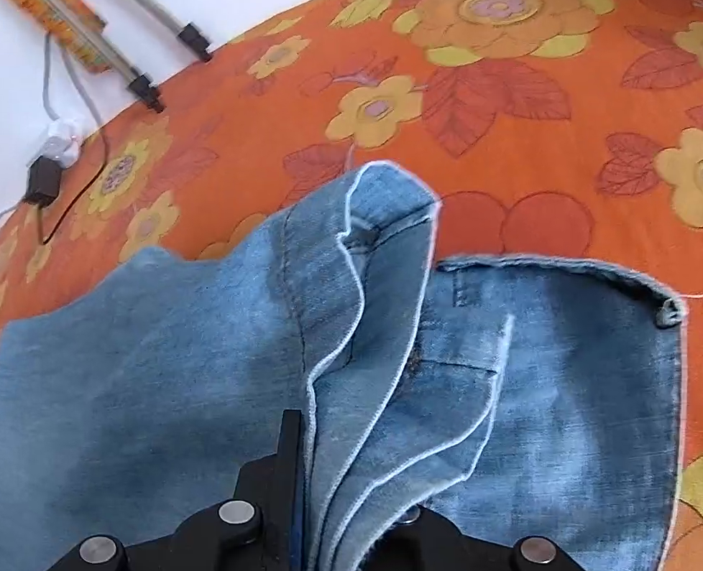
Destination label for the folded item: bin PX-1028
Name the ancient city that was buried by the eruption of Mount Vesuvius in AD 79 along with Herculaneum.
The city was Pompeii.

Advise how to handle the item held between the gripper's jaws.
Grip the folds firmly and lift slowly.

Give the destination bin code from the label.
PX-1028

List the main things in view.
There is blue denim fabric, an orange flowered cloth, a black gripper, a dark cable with a small black box, and some metal rods with black ends.

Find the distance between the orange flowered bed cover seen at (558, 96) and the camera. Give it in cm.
21.7

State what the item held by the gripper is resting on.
The denim is on an orange cloth with a flower pattern.

